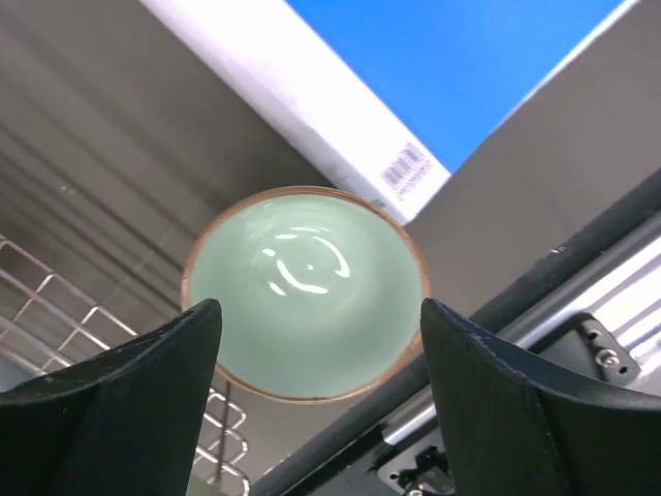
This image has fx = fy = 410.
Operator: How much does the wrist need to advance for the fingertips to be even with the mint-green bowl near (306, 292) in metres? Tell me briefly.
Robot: Approximately 0.056 meters.
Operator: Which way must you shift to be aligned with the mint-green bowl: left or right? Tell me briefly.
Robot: Left, that's it.
